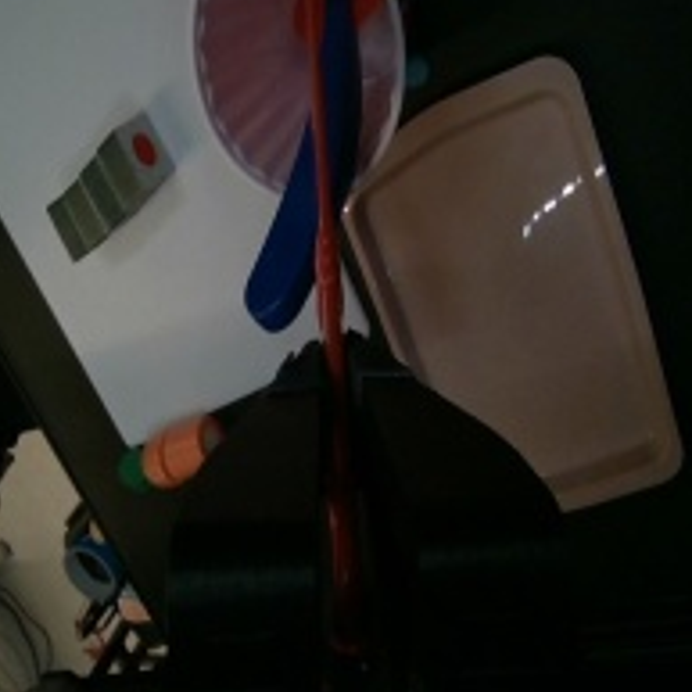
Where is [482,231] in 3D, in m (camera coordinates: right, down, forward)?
(0.083, -0.053, 0.347)

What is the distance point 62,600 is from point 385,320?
6.816 feet

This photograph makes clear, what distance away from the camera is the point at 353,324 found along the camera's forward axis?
402mm

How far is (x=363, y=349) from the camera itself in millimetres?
126

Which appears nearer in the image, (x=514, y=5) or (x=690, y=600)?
(x=514, y=5)

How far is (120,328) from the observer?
1.554 feet

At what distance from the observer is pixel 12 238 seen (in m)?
0.47

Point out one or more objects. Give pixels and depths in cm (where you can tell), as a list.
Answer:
- red knife [338, 274]
- pink tray [528, 274]: 35.0 cm

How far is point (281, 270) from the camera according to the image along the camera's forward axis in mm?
232

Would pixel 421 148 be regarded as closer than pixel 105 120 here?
Yes

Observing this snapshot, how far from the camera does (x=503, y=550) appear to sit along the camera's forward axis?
0.242 feet

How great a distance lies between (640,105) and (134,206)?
0.31m

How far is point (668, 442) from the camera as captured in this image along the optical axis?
1.178ft

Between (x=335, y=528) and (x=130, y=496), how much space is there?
1.660 ft

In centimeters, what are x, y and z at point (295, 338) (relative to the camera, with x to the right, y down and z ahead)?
(-3.8, -0.4, 42.1)

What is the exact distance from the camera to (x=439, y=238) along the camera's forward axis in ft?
1.17

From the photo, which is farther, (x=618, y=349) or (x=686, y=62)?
(x=618, y=349)

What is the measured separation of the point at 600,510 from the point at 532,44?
9.54 inches
